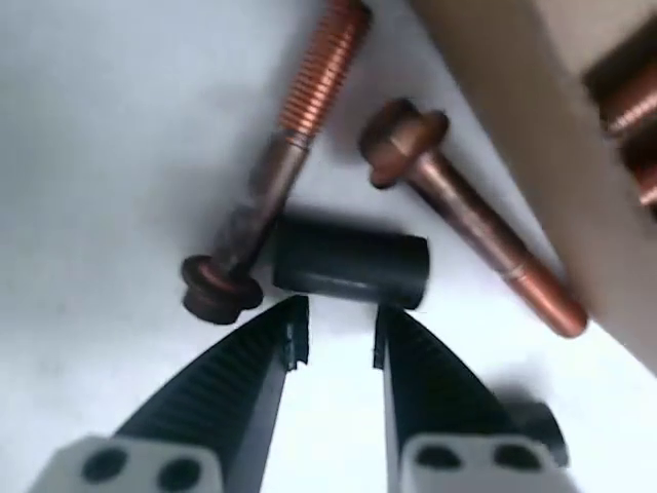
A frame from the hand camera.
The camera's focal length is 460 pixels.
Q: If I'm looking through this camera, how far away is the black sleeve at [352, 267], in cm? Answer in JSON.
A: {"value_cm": 11.5}
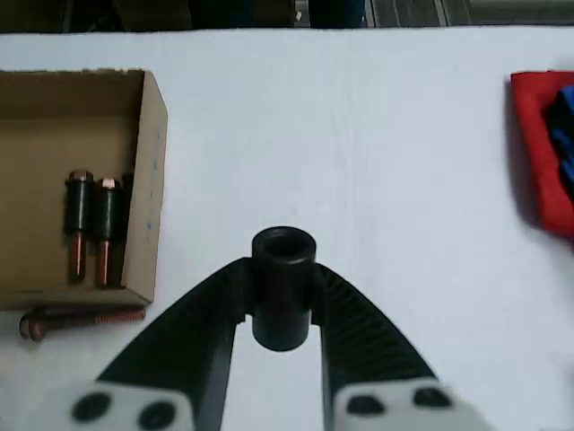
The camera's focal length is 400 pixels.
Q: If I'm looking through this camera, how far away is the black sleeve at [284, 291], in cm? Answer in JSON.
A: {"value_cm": 12.9}
